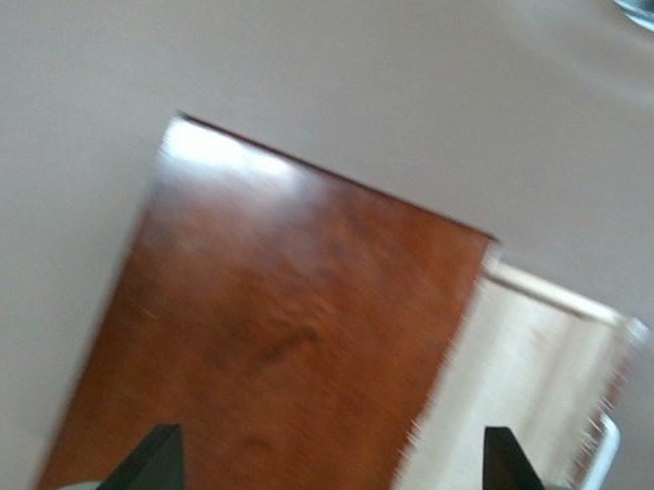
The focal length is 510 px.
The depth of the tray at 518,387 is 45cm.
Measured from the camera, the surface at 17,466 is 65cm away.
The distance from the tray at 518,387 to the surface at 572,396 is 7cm.
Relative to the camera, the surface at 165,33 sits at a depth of 64cm.
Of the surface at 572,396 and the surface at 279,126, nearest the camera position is the surface at 572,396.
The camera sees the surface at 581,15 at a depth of 56cm.
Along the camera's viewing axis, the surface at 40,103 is 66cm out.
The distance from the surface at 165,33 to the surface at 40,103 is 18cm.
